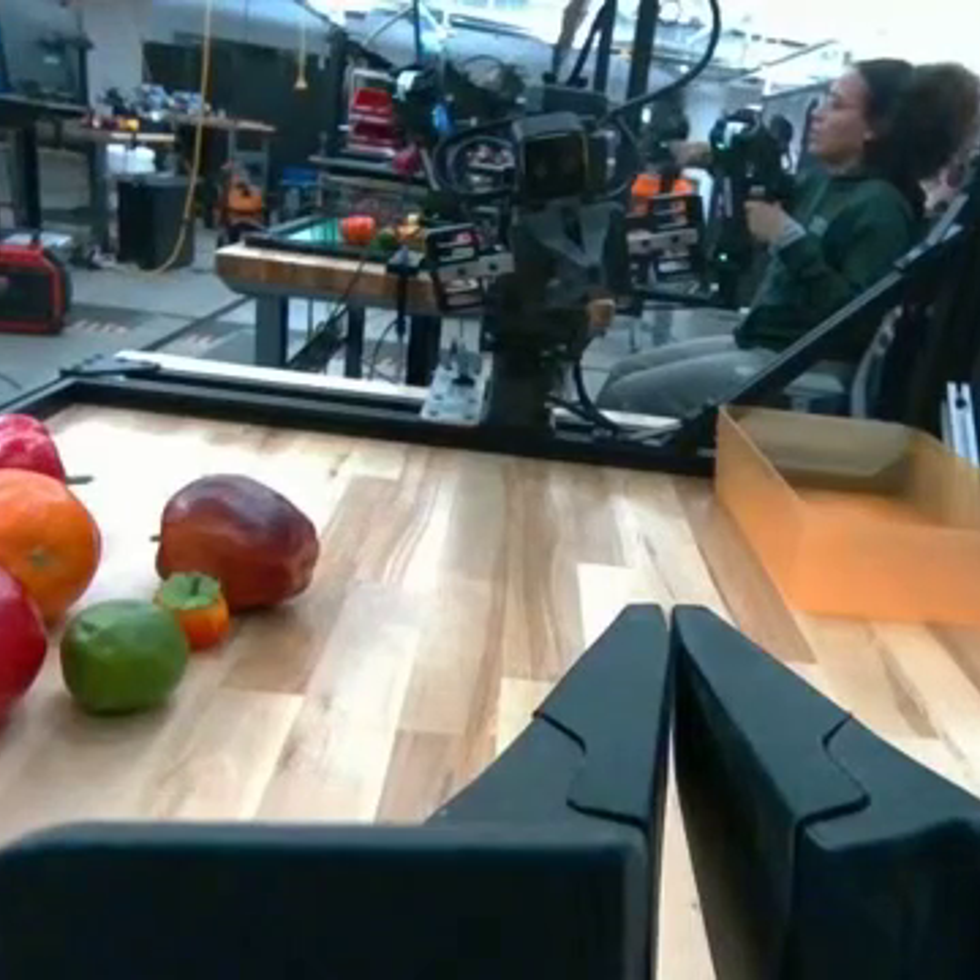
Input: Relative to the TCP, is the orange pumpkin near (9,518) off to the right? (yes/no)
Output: No
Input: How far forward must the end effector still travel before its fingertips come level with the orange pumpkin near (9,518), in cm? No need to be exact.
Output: About 26 centimeters
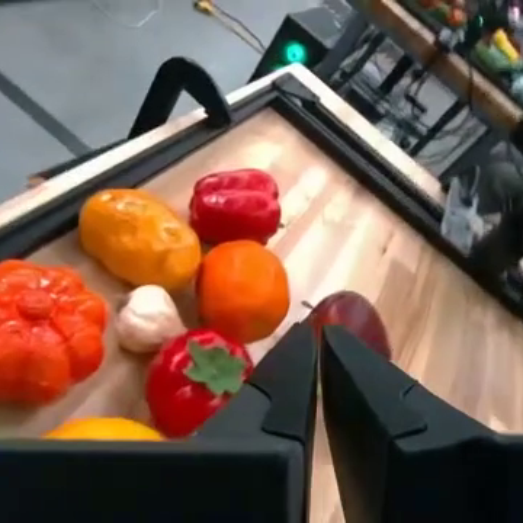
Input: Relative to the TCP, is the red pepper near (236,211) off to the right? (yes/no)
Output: No
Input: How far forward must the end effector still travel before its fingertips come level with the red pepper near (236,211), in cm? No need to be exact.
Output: About 28 centimeters
